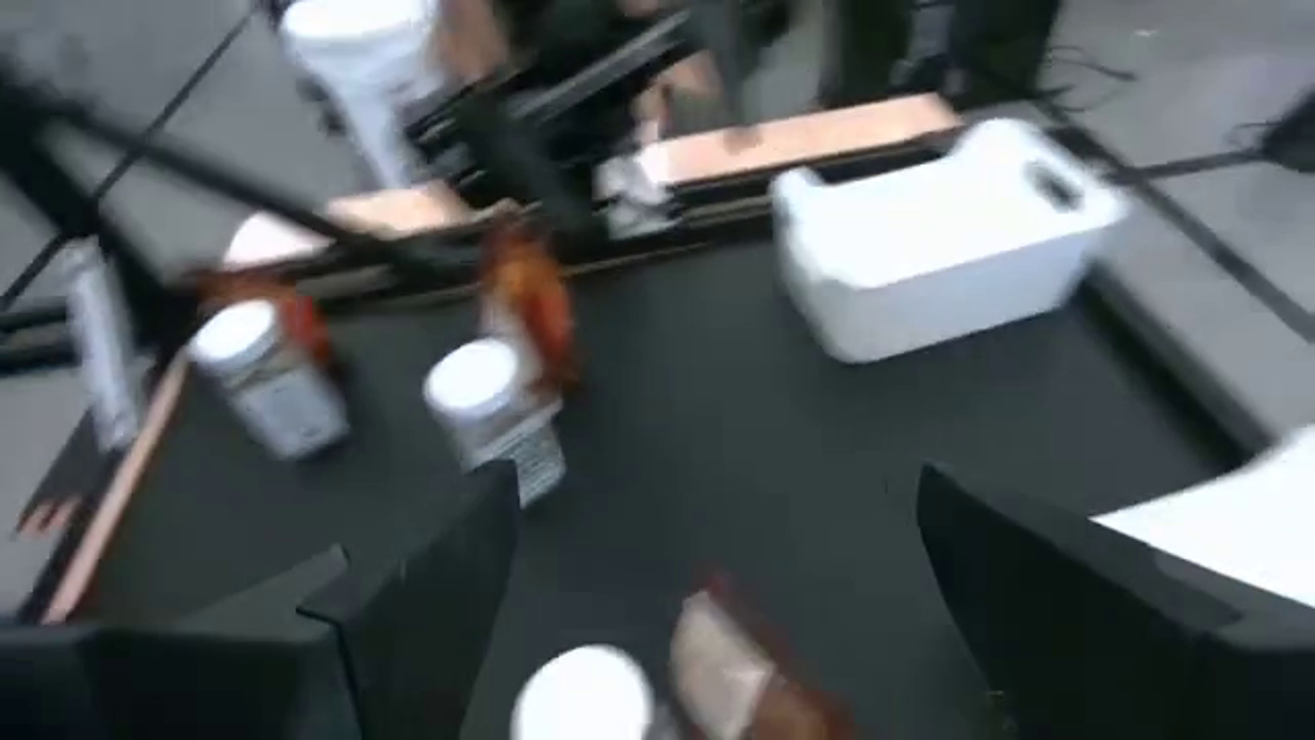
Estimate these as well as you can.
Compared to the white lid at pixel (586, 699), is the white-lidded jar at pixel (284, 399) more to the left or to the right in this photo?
left
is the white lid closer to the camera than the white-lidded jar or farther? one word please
closer
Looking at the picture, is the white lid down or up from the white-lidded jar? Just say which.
down
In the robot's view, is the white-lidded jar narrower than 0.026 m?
nope
